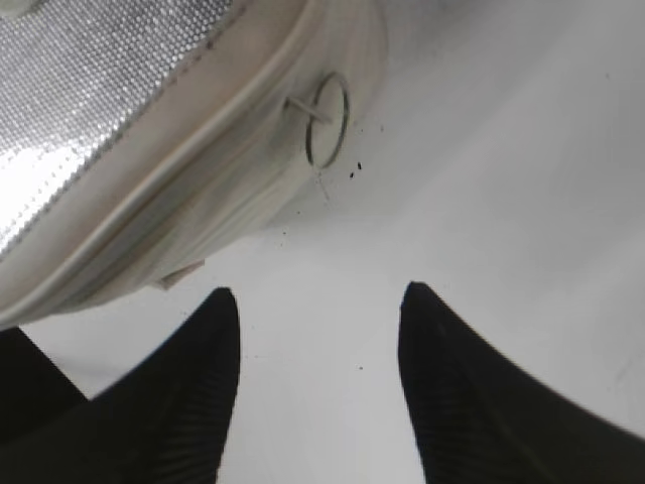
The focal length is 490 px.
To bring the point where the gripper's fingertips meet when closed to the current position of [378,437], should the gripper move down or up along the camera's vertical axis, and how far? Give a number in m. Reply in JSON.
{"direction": "down", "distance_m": 0.078}

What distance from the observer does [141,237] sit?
0.119m

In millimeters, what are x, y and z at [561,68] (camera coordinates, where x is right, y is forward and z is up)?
(94, 198, 62)

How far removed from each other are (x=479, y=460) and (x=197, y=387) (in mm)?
47

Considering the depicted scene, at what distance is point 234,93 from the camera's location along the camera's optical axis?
0.105 m

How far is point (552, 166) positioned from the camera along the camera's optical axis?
0.205 m

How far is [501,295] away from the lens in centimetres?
21.7

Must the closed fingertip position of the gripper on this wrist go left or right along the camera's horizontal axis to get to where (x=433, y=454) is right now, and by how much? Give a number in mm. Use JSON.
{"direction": "right", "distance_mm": 22}

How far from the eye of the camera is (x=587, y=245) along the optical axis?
206 millimetres

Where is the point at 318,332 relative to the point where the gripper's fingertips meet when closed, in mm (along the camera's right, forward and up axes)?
(-2, 119, -27)

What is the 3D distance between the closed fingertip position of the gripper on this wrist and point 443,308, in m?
0.032

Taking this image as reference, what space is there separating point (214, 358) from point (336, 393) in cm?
15.8

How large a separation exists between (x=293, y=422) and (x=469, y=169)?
15.0cm

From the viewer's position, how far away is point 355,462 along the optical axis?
0.245 metres

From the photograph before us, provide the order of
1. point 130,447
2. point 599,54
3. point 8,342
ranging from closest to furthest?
1. point 130,447
2. point 599,54
3. point 8,342

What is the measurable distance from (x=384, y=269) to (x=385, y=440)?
0.276ft

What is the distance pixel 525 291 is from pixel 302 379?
0.370ft

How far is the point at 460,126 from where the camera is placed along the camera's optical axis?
211 mm

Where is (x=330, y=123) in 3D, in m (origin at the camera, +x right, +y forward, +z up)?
(0.002, 0.220, 0.045)

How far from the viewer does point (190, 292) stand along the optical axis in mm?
253

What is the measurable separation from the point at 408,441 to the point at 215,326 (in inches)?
6.86

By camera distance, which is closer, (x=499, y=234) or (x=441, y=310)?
(x=441, y=310)

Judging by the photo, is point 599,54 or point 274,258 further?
point 274,258

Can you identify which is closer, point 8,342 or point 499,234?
point 499,234

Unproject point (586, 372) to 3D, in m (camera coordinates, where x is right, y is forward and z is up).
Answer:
(0.112, 0.214, -0.064)

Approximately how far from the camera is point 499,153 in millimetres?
209

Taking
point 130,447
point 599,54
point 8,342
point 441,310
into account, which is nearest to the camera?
point 130,447
